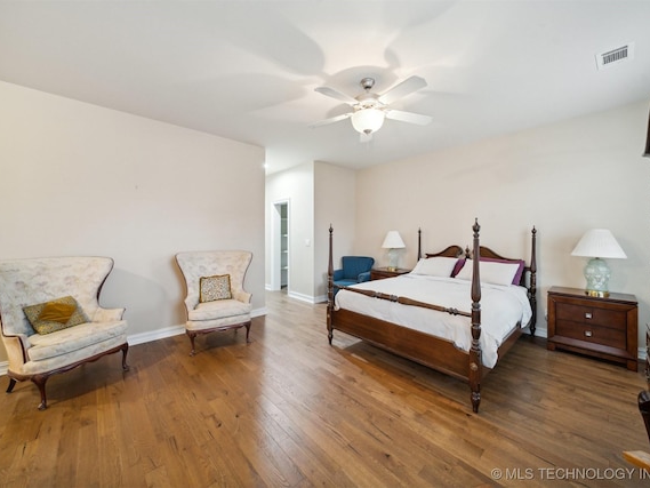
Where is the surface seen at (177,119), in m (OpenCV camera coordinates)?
(-1.83, -1.56, 3.44)

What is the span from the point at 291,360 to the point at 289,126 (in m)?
2.87

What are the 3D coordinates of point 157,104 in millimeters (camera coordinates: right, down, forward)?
(-1849, -1545, 3056)

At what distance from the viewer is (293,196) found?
571cm

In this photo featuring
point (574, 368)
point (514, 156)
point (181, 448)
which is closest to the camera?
point (181, 448)

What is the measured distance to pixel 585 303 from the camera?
9.02 ft

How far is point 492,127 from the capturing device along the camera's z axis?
343 centimetres

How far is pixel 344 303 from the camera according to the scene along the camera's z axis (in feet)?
10.3

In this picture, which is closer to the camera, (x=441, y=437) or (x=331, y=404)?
(x=441, y=437)

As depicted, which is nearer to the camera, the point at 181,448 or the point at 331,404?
the point at 181,448

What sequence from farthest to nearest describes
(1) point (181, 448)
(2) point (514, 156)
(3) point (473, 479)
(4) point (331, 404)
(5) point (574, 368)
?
(2) point (514, 156), (5) point (574, 368), (4) point (331, 404), (1) point (181, 448), (3) point (473, 479)

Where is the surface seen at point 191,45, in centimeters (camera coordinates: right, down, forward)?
(-101, -152, 209)

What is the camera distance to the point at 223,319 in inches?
126

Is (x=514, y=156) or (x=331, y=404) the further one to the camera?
(x=514, y=156)

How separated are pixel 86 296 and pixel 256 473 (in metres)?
2.53

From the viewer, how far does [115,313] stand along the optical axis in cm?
276

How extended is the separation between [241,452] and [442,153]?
457cm

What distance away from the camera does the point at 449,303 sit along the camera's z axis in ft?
8.04

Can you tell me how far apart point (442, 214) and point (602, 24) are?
2.82 meters

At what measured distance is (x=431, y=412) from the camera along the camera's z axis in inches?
79.4

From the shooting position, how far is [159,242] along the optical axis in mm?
3568

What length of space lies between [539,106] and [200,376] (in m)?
4.51

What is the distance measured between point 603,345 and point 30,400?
5.27 metres
